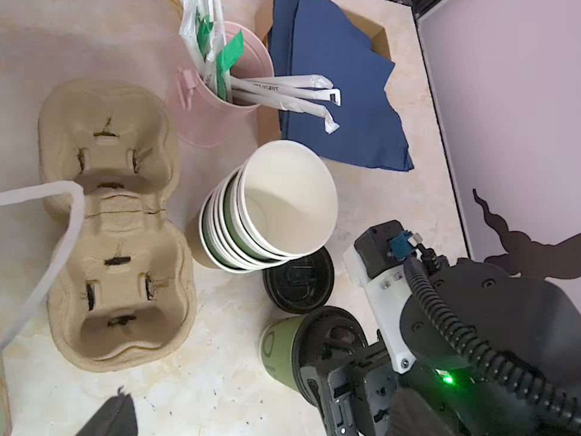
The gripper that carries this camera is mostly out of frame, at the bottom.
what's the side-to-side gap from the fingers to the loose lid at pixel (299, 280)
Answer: Probably 5.4 cm right.
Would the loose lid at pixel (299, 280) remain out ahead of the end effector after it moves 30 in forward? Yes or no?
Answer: no
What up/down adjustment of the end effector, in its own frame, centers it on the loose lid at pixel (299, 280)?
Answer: It's 23.0 cm down.
